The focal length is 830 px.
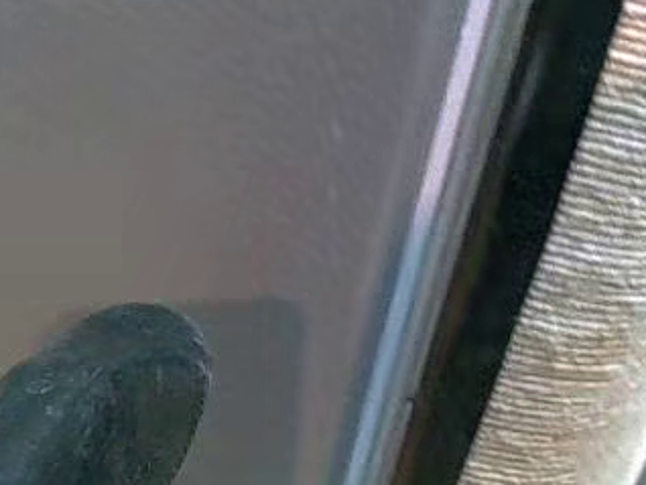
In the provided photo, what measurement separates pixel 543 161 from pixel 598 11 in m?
0.024

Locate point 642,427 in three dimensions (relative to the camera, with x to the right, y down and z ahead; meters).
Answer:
(0.064, 0.037, 0.159)

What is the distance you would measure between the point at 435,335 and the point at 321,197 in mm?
32

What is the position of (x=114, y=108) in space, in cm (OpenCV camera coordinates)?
(-3.8, -2.4, 15.6)

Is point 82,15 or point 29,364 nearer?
point 29,364

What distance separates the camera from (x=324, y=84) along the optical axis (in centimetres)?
13.7

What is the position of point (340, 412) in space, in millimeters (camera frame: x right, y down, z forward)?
(4, 33, 157)

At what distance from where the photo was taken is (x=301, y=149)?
14.2 centimetres

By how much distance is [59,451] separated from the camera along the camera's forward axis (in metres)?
0.068

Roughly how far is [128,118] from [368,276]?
53 mm

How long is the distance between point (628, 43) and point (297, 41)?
2.04 inches

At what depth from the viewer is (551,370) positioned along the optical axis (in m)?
0.142

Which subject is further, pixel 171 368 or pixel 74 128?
pixel 74 128

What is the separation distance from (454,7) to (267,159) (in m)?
0.042

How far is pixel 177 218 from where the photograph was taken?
0.158 m

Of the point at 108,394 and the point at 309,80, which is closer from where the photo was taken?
the point at 108,394

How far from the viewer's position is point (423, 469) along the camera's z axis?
157 mm

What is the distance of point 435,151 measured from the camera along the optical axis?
0.132 metres

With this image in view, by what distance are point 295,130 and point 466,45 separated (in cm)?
3.3

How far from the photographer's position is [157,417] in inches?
3.44

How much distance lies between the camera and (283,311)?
0.510ft
